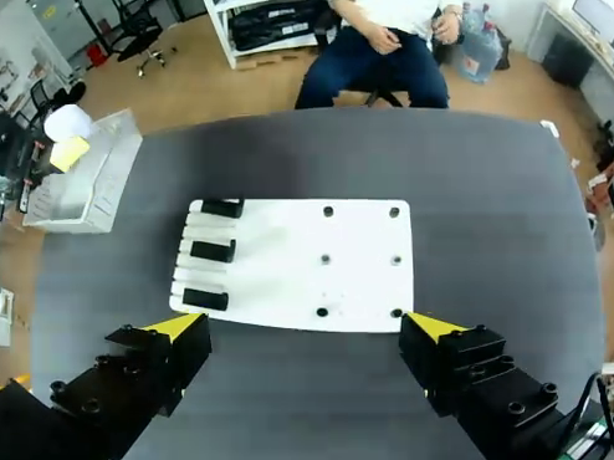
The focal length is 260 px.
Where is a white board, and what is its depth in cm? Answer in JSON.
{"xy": [305, 261], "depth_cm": 30.3}
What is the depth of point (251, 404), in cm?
24.8
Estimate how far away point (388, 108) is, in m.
0.392
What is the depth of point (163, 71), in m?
1.976
